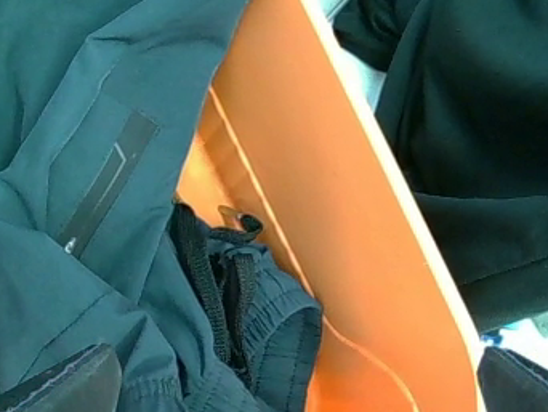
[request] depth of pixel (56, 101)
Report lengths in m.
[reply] 0.296 meters from the camera.
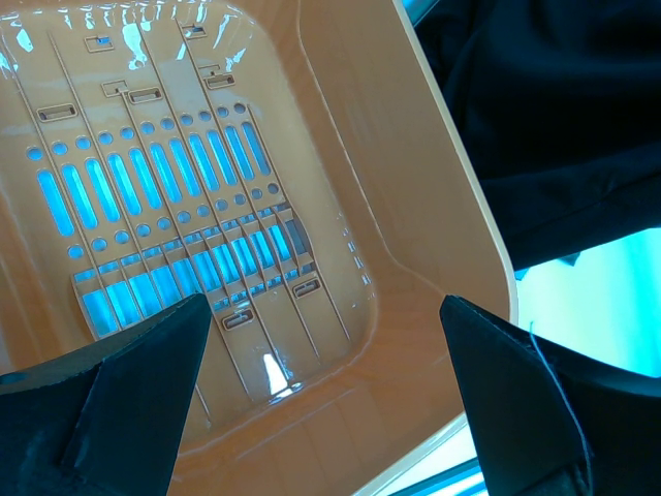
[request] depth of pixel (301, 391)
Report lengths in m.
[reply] 0.328 meters from the camera.
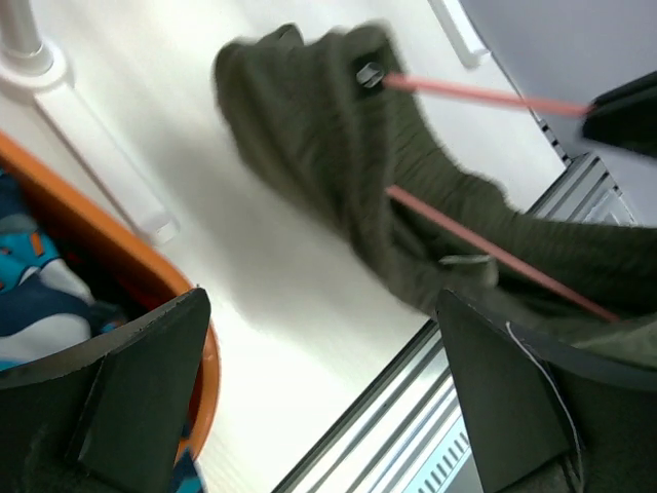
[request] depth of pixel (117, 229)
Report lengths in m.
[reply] 0.199 meters from the camera.
